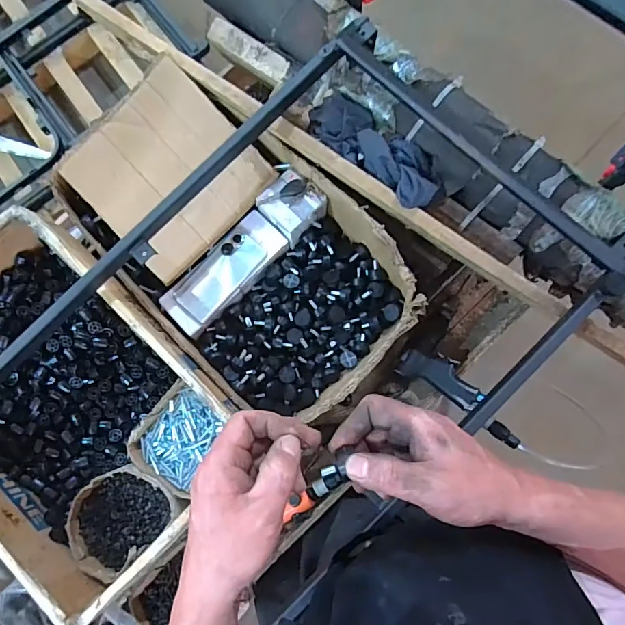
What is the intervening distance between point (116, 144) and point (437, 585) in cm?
73.4

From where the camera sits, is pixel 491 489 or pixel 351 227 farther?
pixel 351 227

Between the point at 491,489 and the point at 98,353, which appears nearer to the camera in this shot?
the point at 491,489

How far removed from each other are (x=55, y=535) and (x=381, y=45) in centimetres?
89.2

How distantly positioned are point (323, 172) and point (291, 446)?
48.1 centimetres

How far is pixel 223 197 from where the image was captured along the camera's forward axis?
2.413ft

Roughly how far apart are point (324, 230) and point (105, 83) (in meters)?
1.44

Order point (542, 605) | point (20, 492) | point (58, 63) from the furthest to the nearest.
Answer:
point (58, 63), point (20, 492), point (542, 605)

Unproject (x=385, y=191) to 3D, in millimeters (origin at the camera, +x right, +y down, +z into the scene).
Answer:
(100, -169, 669)

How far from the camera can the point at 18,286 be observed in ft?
2.35

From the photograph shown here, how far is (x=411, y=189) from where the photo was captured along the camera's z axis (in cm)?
64.3

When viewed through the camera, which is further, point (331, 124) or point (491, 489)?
point (331, 124)

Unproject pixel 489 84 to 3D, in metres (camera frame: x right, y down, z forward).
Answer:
(0.679, -0.880, 1.899)

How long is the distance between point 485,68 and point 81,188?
1.72 metres

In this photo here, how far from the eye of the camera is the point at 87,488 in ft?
2.17

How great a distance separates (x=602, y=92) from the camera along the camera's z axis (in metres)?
1.70

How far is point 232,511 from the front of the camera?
31.3cm

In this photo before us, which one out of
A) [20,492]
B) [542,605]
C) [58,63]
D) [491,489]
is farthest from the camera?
[58,63]

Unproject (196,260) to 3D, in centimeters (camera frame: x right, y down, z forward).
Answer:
(-19.2, -8.3, 73.4)

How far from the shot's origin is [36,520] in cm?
64.2

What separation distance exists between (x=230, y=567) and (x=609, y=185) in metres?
0.69

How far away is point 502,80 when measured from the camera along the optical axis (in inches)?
73.86

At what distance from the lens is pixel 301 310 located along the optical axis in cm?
76.5
